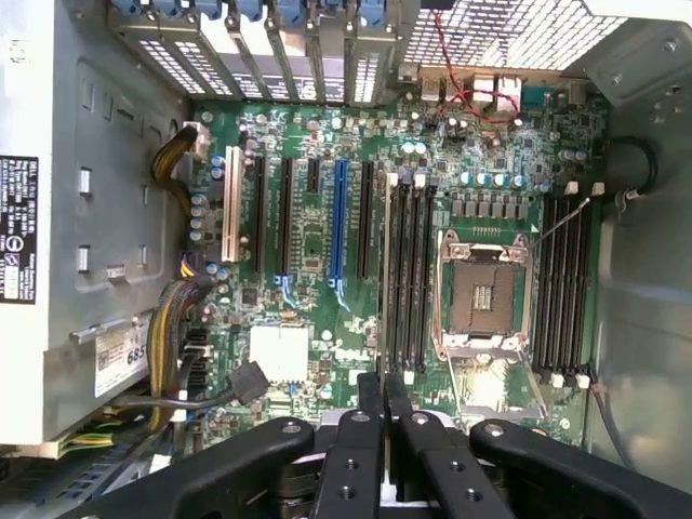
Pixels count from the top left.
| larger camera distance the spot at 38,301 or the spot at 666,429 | spot at 666,429 |
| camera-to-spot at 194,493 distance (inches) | 3.1 |
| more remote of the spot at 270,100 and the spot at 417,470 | spot at 270,100 |
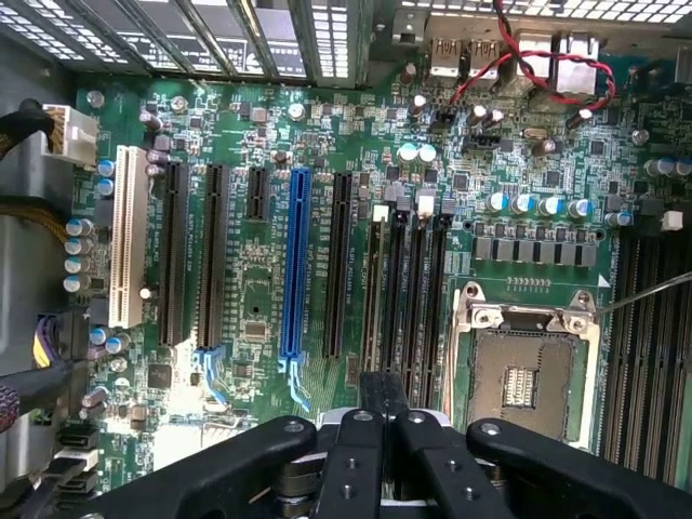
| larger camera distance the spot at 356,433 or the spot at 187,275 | spot at 187,275 |
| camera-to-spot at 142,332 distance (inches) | 8.4 |
